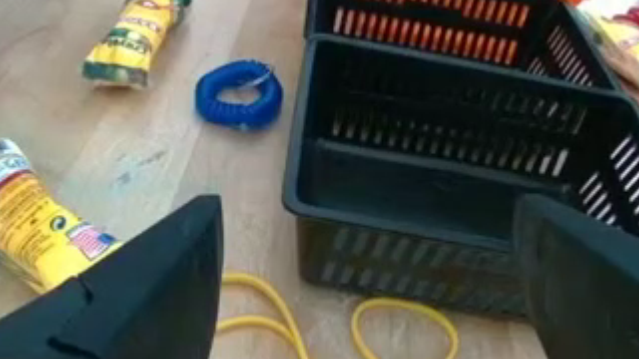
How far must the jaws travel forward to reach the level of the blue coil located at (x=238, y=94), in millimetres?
228 mm
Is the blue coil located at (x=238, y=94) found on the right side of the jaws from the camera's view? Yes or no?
no
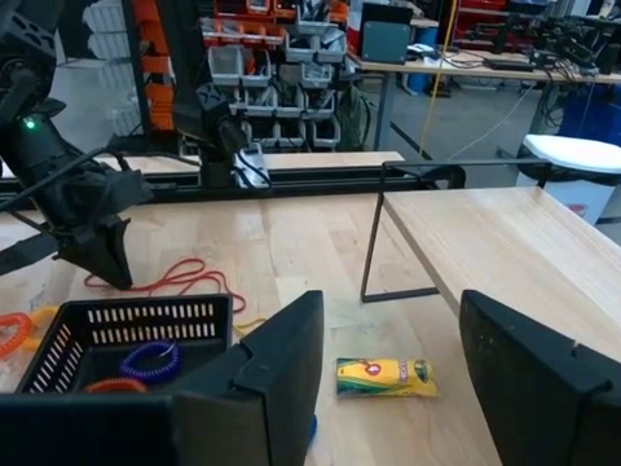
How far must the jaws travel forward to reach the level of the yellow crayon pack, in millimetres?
226 mm
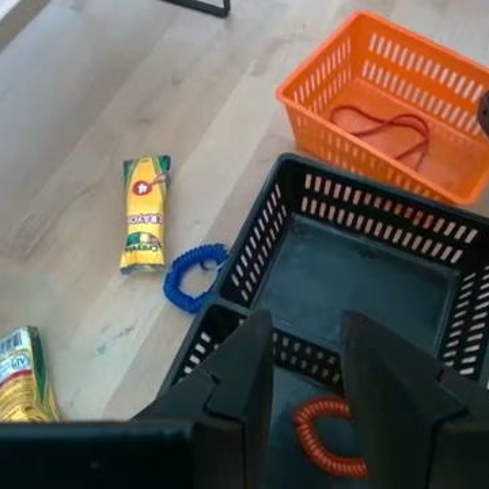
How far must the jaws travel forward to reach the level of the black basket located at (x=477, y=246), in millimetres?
168 mm
